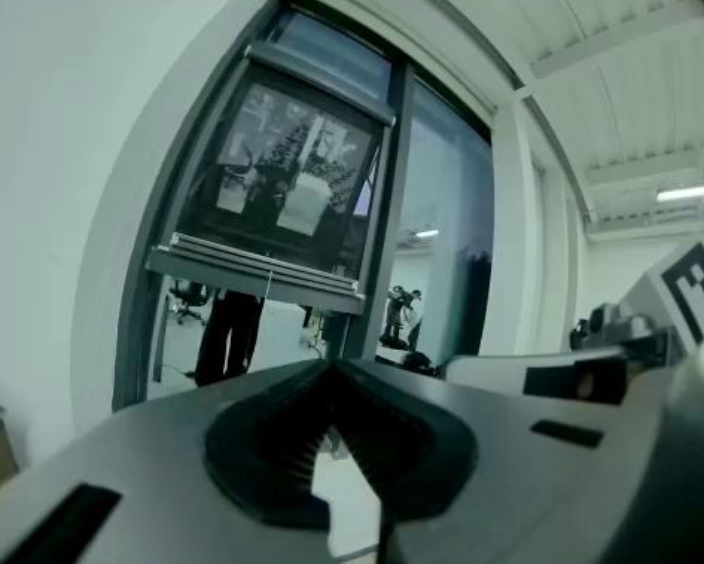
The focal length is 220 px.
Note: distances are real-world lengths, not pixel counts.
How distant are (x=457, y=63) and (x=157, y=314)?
206.4cm

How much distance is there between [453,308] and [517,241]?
1.841 ft

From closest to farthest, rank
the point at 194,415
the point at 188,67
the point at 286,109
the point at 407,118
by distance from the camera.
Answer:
the point at 194,415, the point at 188,67, the point at 286,109, the point at 407,118

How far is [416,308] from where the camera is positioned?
4.127 ft

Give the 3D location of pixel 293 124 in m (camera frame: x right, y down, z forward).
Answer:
(-0.202, -0.567, 0.666)

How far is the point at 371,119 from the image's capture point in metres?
0.819

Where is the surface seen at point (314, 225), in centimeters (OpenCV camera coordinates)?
(-12.7, -19.4, 74.5)

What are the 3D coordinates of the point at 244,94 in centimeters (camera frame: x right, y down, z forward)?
(-36.6, -64.8, 56.0)

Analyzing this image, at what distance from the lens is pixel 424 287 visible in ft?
4.178

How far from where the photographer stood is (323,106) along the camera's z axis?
710 mm

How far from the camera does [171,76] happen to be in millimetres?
270

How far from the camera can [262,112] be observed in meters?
0.605

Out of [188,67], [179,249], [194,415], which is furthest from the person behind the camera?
[179,249]

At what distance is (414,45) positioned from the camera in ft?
2.715

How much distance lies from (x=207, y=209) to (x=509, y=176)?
1.611 m

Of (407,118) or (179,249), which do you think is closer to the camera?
(179,249)

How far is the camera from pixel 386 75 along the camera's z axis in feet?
3.208

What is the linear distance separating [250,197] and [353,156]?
434 millimetres

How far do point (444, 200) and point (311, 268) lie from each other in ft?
3.264

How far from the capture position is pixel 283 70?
0.594 metres

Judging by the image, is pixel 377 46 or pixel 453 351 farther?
pixel 453 351

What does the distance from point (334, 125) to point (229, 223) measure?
553mm

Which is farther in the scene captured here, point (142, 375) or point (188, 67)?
point (142, 375)
